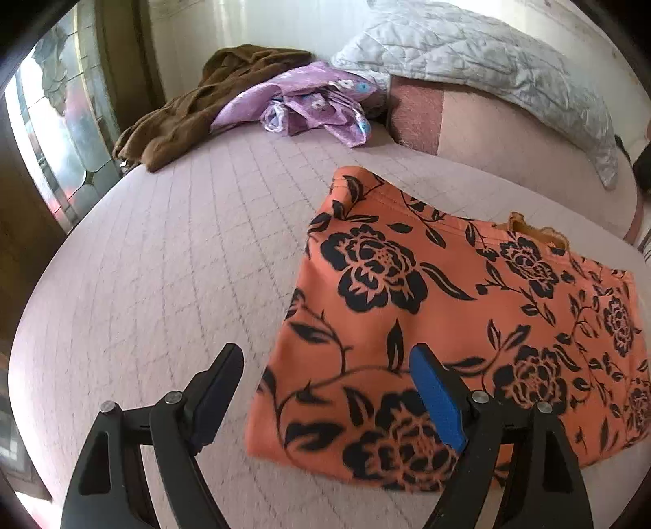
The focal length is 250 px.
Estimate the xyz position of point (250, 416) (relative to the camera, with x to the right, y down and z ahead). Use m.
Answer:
(-0.037, 0.067, 0.109)

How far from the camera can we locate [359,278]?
160 mm

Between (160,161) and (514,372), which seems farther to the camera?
(160,161)

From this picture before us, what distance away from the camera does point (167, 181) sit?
30.9 cm

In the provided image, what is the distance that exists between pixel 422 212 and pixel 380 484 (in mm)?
210

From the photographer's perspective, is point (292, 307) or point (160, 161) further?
point (160, 161)

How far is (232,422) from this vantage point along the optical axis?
0.421 feet

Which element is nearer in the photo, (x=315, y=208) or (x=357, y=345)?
(x=357, y=345)

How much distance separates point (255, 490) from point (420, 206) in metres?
0.25

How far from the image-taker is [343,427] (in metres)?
0.11

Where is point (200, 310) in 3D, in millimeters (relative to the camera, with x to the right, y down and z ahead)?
(-97, 23, 178)

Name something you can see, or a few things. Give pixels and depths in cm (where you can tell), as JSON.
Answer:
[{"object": "yellow-orange scrap", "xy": [533, 230], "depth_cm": 21.9}, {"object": "grey quilted cover", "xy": [488, 53]}, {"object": "quilted pink bed", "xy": [183, 251], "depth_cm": 21.8}, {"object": "window", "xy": [53, 135]}, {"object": "brown garment", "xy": [195, 110], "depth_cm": 33.8}]

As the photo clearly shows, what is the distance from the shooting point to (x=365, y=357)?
13.5 cm

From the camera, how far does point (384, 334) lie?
144mm

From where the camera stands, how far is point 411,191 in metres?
0.28

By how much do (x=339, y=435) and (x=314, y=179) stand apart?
10.66 inches

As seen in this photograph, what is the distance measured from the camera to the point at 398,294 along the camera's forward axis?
0.15m

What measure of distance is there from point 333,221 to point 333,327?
8.3cm
